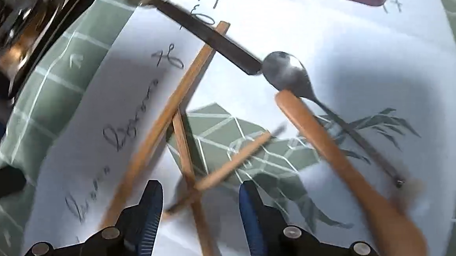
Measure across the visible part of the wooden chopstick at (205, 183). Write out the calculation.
Actual span ≈ 7.8 cm
Edge pixels: (166, 216), (270, 132)
Span in pixels = √((270 - 166)² + (216 - 132)²) = 134 px
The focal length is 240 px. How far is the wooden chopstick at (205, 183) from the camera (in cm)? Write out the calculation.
Depth = focal length · actual span / span in pixels = 240 · 7.8 / 134 = 14.0 cm
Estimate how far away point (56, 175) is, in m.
0.167
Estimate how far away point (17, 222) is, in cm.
16.3
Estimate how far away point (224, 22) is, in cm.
17.4
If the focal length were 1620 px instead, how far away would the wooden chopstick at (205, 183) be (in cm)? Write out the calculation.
Depth = focal length · actual span / span in pixels = 1620 · 7.8 / 134 = 94.3 cm
